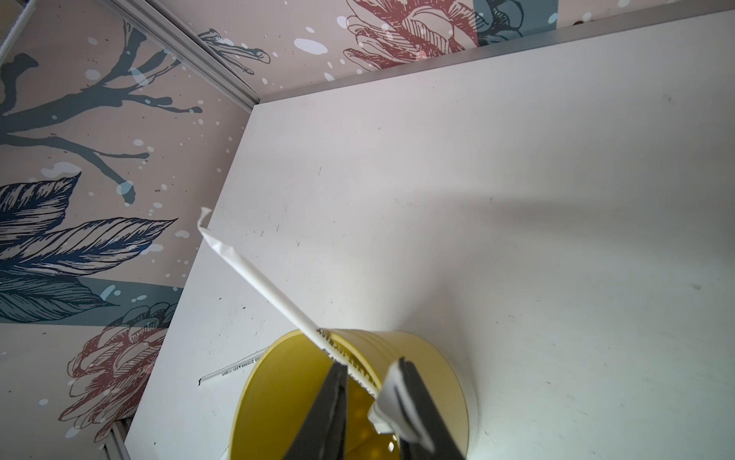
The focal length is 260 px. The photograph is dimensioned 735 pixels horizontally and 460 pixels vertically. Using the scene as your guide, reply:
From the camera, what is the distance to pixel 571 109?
0.825ft

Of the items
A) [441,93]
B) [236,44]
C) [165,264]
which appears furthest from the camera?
[165,264]

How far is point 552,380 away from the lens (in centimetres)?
20.3

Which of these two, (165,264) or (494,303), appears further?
(165,264)

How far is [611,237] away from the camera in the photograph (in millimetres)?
209

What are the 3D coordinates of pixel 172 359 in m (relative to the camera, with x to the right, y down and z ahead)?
(-0.376, 0.236, 0.494)

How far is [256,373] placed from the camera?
15.8 cm

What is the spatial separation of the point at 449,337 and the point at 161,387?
0.557m

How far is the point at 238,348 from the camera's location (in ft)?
1.329

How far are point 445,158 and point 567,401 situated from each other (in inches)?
9.35

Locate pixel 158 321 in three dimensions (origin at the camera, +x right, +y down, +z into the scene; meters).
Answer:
(-0.475, 0.198, 0.580)

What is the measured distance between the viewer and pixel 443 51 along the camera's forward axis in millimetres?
381

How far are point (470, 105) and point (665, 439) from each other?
0.310 meters

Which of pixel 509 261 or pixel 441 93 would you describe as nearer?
pixel 509 261

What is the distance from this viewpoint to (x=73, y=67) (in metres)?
0.432

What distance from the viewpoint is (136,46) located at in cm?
48.7

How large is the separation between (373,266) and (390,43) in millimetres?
325

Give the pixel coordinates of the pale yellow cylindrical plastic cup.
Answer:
[433, 370]
